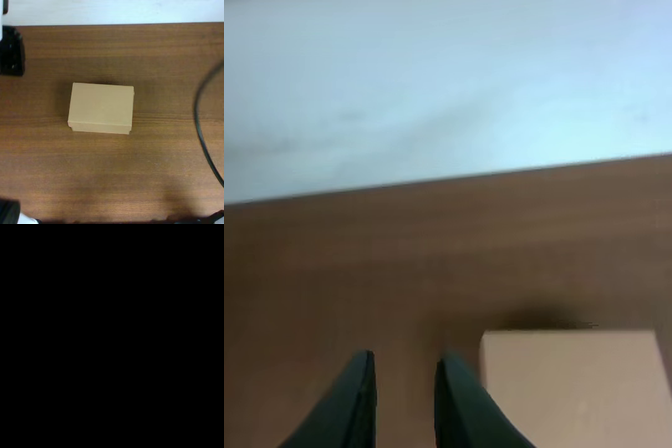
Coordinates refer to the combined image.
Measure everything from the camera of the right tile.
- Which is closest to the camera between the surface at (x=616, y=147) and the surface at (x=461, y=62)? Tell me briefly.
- The surface at (x=461, y=62) is in front.
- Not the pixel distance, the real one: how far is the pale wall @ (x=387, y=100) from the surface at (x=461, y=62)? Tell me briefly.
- I'd say 114 millimetres.
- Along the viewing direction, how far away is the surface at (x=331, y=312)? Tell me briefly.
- Somewhere near 610 millimetres.
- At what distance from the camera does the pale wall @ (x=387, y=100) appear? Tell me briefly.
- 569 millimetres or so.
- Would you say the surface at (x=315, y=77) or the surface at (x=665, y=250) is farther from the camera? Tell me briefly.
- The surface at (x=665, y=250) is further away.
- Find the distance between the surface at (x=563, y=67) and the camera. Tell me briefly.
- 564 millimetres, roughly.
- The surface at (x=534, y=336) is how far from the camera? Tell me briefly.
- Approximately 488 millimetres.
